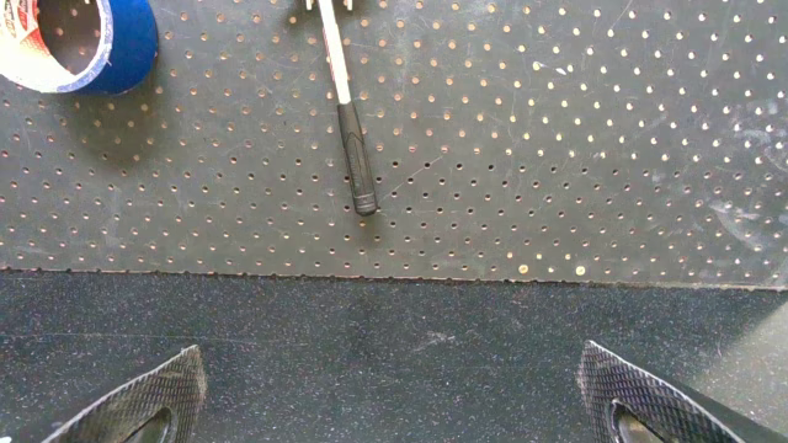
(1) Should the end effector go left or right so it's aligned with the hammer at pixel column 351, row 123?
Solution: left
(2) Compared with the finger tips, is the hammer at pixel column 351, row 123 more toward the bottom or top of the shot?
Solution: top
